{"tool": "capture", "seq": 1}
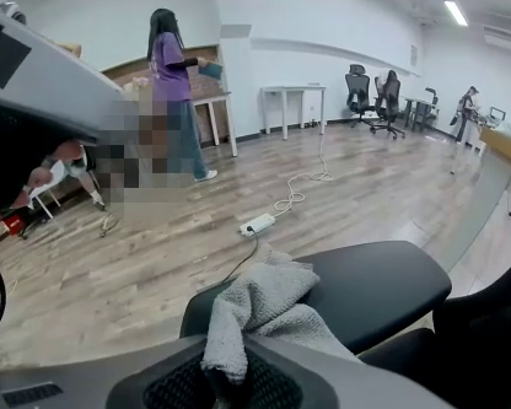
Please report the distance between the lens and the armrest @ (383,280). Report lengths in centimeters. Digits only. 13.3
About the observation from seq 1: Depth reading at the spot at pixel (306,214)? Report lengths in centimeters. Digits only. 125.0
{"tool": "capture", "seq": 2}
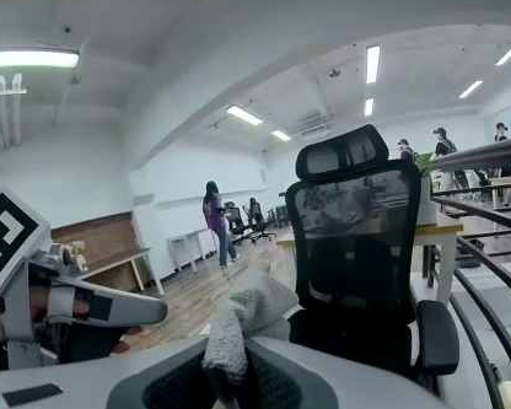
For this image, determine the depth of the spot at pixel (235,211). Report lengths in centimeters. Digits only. 473.6
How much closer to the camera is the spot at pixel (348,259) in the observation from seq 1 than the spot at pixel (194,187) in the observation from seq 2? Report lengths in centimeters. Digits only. 389.8
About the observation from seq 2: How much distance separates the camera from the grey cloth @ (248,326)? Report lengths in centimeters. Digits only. 9.3
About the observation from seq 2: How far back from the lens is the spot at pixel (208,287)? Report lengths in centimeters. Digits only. 228.7
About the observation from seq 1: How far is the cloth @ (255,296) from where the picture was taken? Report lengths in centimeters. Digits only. 10.7
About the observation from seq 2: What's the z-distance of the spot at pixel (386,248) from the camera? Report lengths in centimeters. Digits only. 55.3
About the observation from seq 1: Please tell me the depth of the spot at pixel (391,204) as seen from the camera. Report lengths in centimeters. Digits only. 131.8
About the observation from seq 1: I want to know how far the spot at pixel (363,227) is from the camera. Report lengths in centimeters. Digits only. 110.8
